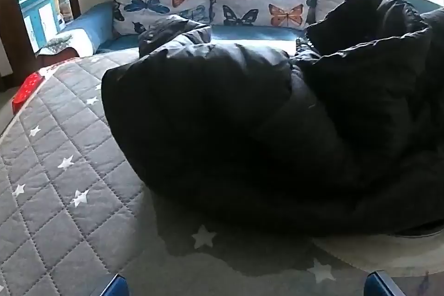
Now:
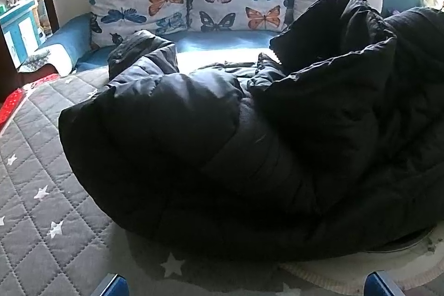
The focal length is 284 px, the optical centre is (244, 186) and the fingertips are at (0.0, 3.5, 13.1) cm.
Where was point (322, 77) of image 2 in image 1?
[367, 56]
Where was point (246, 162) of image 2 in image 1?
[297, 128]
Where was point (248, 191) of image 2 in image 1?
[294, 159]
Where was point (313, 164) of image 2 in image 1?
[355, 140]
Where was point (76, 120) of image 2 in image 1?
[122, 79]
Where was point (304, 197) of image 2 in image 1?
[348, 170]
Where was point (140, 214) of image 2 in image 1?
[179, 178]
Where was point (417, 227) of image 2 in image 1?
out of view
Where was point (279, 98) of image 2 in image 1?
[326, 72]
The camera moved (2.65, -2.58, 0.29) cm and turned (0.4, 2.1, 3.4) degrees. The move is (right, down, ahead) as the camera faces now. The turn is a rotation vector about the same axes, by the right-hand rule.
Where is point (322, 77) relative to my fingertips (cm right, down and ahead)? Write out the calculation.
In image 1: (367, 56)
Lens distortion: too large to triangulate
Estimated depth ≈ 18.4 cm
Right of the camera ≈ 5.4 cm
Down from the camera ≈ -7.7 cm
From the fingertips = (right, down, depth) - fingertips = (5.4, -7.7, 18.4) - (0.0, 3.5, 13.1) = (5.4, -11.2, 5.3) cm
Between the fingers? no
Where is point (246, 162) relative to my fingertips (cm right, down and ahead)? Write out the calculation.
In image 1: (297, 128)
Lens distortion: small
Without the rotation = (297, 128) rotated by (-0.4, -2.1, -3.4) degrees = (283, 128)
Parallax in x = 283 - 246 = 37 px
Pixels from centre = 283 - 244 = 39 px
Depth = (focal length × move right - pixels from centre × move ahead) / parallax = (284 × 2.65 - 39 × 0.29) / 37 = (752.6 - 11.31) / 37 = 741.29 / 37 = 20.0 cm
Right of the camera = (x - centre x) × depth / focal length = (246 - 244) × 20.0 / 284 = 0.1 cm
Down from the camera = (y - centre y) × depth / focal length = (162 - 186) × 20.0 / 284 = -1.7 cm
From the fingertips = (right, down, depth) - fingertips = (0.1, -1.7, 20.0) - (0.0, 3.5, 13.1) = (0.1, -5.2, 6.9) cm
Between the fingers? no
